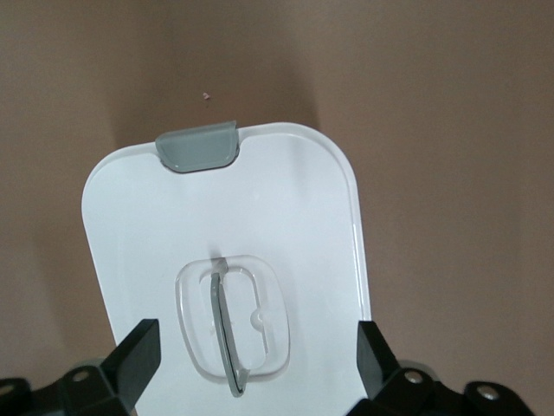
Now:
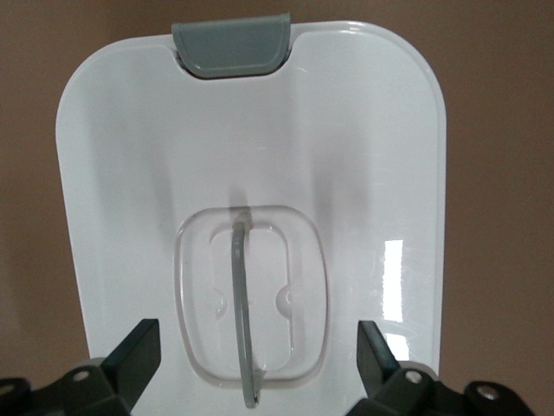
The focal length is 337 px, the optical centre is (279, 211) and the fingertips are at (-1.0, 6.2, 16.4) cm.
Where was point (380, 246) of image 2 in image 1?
[319, 277]
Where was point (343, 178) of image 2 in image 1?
[287, 233]
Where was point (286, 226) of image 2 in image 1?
[252, 268]
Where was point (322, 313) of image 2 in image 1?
[285, 326]
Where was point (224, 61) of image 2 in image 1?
[194, 161]
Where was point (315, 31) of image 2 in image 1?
[255, 135]
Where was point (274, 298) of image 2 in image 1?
[249, 318]
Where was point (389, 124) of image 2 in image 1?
[314, 195]
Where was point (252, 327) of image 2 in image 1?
[236, 340]
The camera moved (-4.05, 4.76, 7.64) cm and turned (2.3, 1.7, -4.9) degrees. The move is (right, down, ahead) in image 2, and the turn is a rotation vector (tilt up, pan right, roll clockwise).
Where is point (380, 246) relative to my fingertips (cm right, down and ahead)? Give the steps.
In image 1: (319, 277)
Lens distortion: small
With the camera's turn undone = (319, 277) rotated by (-2.3, -1.7, 4.9) degrees = (303, 294)
Parallax in x = 303 - 380 = -77 px
Pixels from centre = 303 - 279 = 24 px
Depth = (focal length * move right - pixels from centre * move ahead) / parallax = (337 * (-4.05) - 24 * 7.64) / (-77) = (-1364.85 - 183.36) / (-77) = -1548.21 / (-77) = 20.1 cm
Right of the camera = (x - centre x) * depth / focal length = (380 - 279) * 20.1 / 337 = 6.0 cm
Down from the camera = (y - centre y) * depth / focal length = (246 - 211) * 20.1 / 337 = 2.1 cm
From the fingertips = (right, down, depth) - fingertips = (6.0, 2.1, 20.1) - (-1.0, 6.2, 16.4) = (7.0, -4.1, 3.7) cm
Would closing now pinch that exact spot? no
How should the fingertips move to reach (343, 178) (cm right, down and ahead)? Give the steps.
In image 1: (287, 233)
Lens distortion: small
With the camera's turn undone = (287, 233) rotated by (-2.3, -1.7, 4.9) degrees = (275, 247)
Parallax in y = 247 - 178 = 69 px
Pixels from centre = 247 - 211 = 36 px
Depth = (focal length * move down - pixels from centre * move ahead) / parallax = (337 * 4.76 - 36 * 7.64) / 69 = (1604.12 - 275.04) / 69 = 1329.08 / 69 = 19.3 cm
Right of the camera = (x - centre x) * depth / focal length = (343 - 279) * 19.3 / 337 = 3.7 cm
Down from the camera = (y - centre y) * depth / focal length = (178 - 211) * 19.3 / 337 = -1.9 cm
From the fingertips = (right, down, depth) - fingertips = (3.7, -1.9, 19.3) - (-1.0, 6.2, 16.4) = (4.7, -8.1, 2.9) cm
Would closing now pinch that exact spot? no
